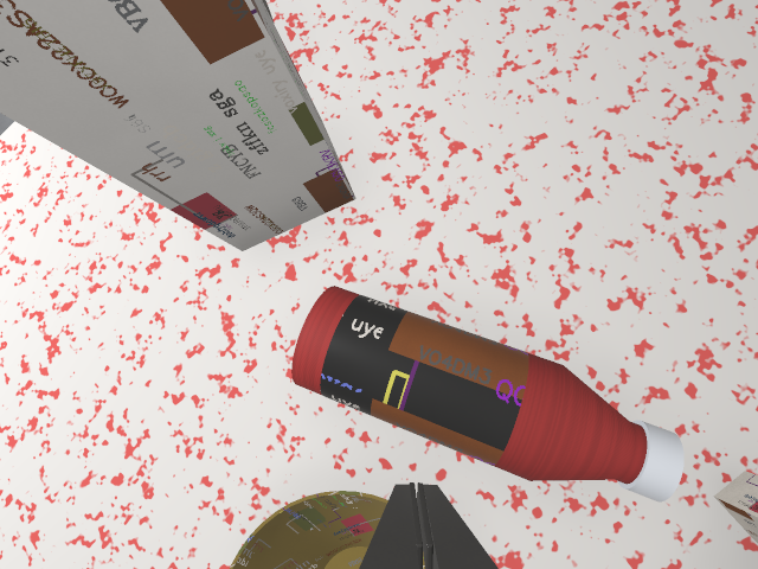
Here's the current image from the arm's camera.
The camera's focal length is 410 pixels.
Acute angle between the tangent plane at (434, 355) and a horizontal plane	23 deg
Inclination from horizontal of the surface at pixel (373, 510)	48 deg
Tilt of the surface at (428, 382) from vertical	87 deg
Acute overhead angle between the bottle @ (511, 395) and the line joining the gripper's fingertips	20 deg
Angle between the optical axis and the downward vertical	15 deg
